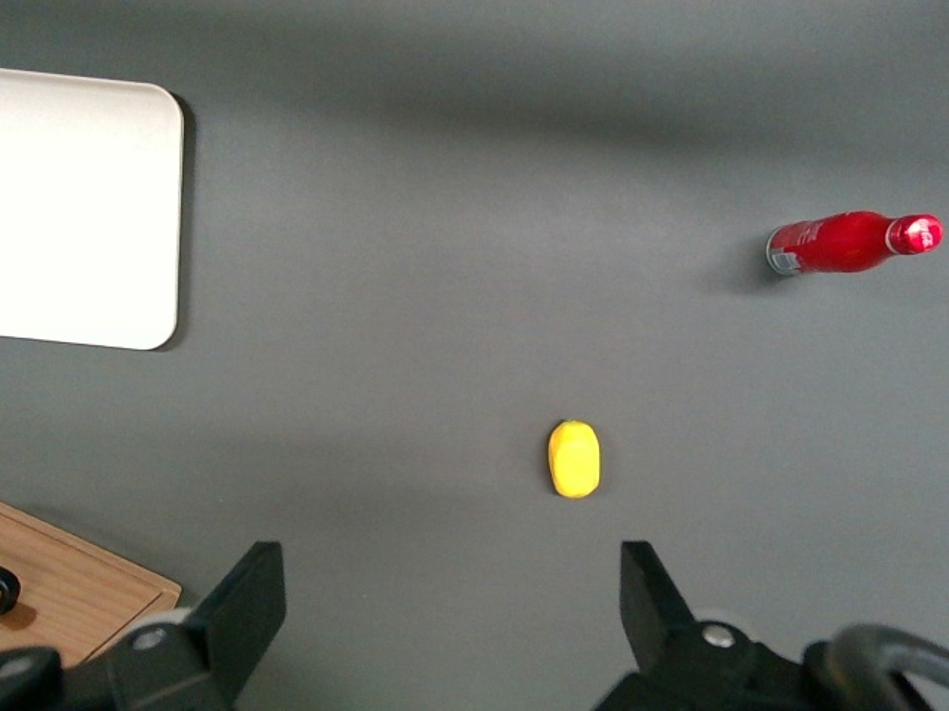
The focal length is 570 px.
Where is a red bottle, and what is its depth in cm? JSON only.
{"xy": [851, 240], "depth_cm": 45.7}
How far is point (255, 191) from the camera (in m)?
0.578
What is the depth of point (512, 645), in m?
0.635
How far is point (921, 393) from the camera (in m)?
0.604
